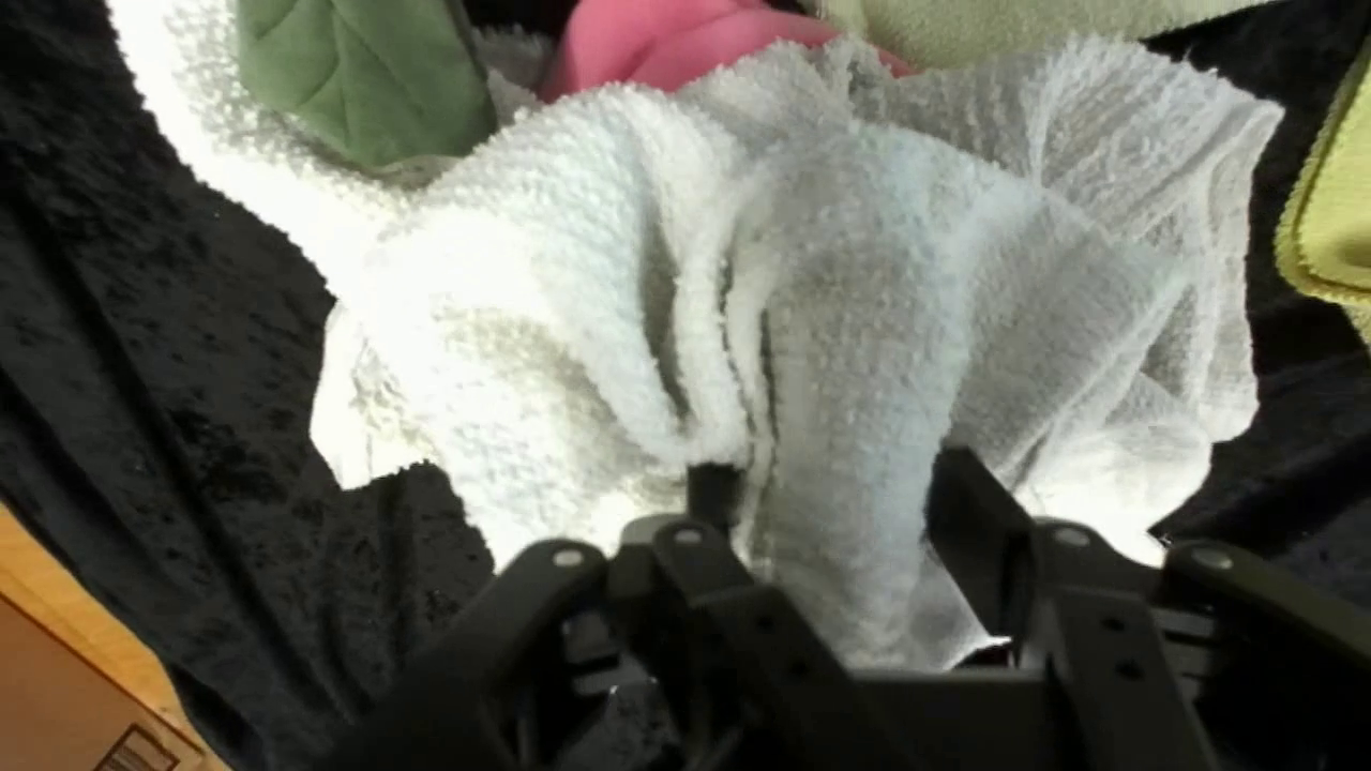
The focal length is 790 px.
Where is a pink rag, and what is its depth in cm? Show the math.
Location: (654, 44)
Edge pixels: (559, 51), (831, 27)
Size in the image = sqrt((831 - 559)**2 + (51 - 27)**2) = 273 px
Actual size ~ 7.7 cm
Depth = focal length * actual size / size in the image = 790 * 7.7 / 273 = 22.3 cm
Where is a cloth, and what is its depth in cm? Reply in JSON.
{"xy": [935, 33], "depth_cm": 19.2}
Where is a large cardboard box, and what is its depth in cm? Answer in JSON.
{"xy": [78, 726], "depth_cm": 43.9}
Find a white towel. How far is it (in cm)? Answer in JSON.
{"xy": [793, 271], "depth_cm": 13.4}
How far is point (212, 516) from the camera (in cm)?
36.4
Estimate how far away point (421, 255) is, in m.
0.136
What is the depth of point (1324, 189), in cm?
20.5
